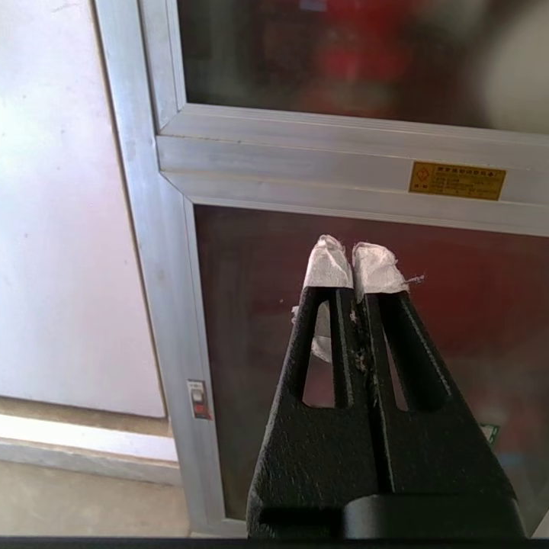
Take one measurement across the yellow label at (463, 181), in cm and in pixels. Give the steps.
Actual size ≈ 9.5 cm
Opposite edges: (411, 176), (502, 185)
Apparent size = √((502 − 411)² + (185 − 176)²) = 91 px
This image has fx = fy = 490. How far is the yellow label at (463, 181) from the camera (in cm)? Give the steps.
Depth = focal length × actual size ÷ apparent size = 490 × 9.5 ÷ 91 = 51.2 cm
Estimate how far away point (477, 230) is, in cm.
53.6
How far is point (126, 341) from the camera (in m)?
1.03
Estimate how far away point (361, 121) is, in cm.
48.9
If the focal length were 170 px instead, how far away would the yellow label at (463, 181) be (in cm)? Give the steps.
Depth = focal length × actual size ÷ apparent size = 170 × 9.5 ÷ 91 = 17.7 cm
